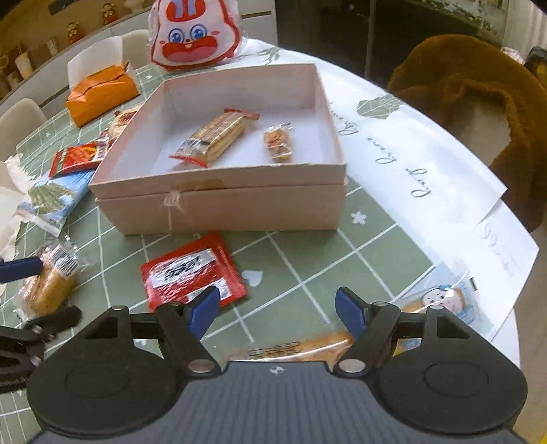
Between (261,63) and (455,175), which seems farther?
(261,63)

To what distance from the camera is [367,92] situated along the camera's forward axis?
1.052 ft

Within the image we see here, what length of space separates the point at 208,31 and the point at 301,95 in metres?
0.297

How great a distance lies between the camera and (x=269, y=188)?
6.38 inches

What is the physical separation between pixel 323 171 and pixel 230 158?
0.445ft

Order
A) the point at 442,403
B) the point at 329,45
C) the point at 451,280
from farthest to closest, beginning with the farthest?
1. the point at 329,45
2. the point at 451,280
3. the point at 442,403

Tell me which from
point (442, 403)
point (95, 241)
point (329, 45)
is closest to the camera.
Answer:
point (442, 403)

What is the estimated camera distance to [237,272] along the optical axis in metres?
0.186

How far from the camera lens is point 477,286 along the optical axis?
16.1cm

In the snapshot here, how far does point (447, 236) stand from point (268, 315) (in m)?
0.166

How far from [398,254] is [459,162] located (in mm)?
162

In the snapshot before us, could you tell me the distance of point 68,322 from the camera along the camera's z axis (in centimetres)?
12.9

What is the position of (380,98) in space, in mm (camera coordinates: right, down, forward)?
(149, -192, 311)

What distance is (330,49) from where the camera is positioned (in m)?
1.780

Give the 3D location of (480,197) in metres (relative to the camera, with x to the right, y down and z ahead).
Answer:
(0.218, -0.036, 0.207)

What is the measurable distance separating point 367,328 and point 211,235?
152 mm

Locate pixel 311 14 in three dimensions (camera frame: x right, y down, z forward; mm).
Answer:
(298, -1845, 1570)

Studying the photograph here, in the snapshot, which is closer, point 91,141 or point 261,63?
point 91,141

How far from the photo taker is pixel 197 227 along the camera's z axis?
203 mm

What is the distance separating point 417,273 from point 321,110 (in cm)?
17.6

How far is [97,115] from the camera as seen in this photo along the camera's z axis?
0.381 metres

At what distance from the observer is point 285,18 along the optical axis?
5.203 feet

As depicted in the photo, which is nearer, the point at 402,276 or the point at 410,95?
the point at 402,276
